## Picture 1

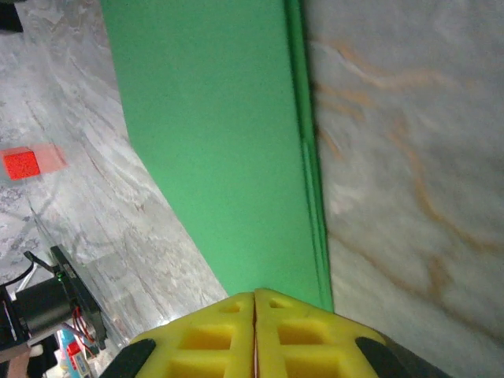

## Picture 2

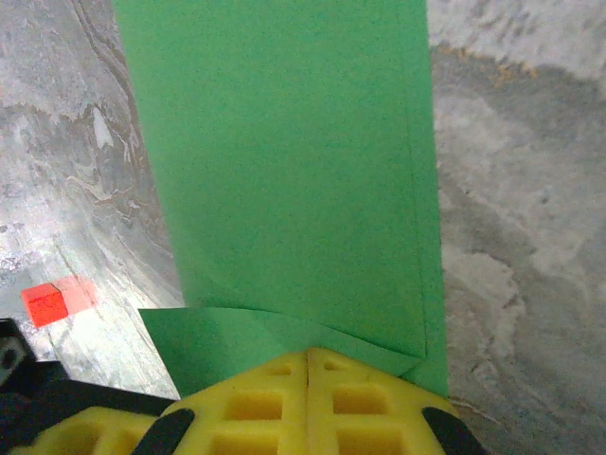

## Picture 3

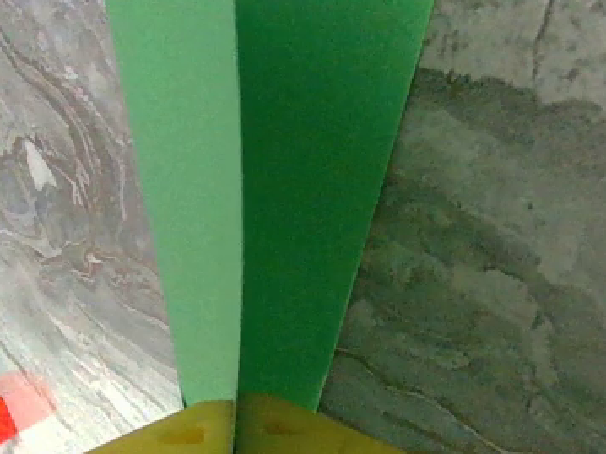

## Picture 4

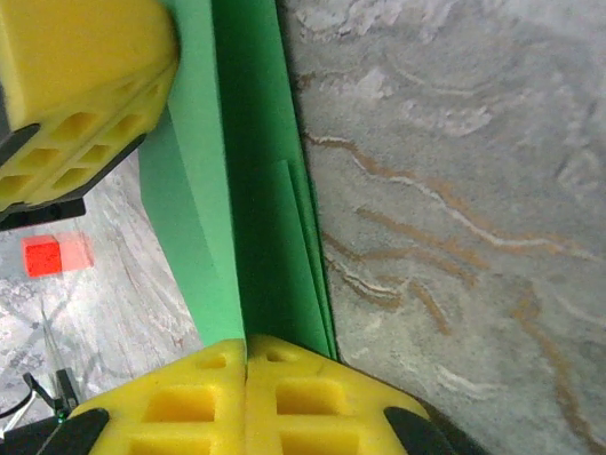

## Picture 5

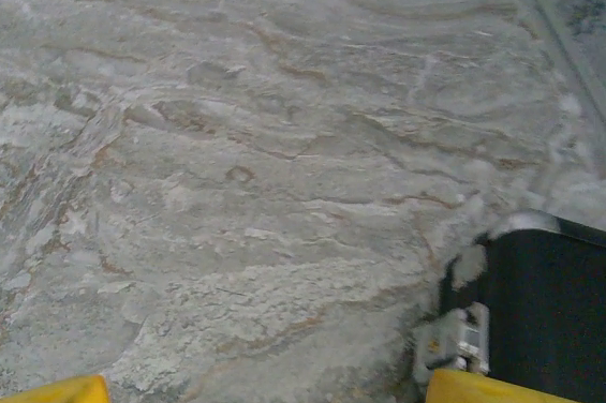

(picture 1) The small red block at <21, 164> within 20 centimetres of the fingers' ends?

No.

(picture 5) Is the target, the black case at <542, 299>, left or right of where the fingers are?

Right.

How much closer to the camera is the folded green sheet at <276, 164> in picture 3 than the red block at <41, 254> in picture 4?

31.0 centimetres.

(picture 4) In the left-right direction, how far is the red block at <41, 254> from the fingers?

Left by 18.9 centimetres.

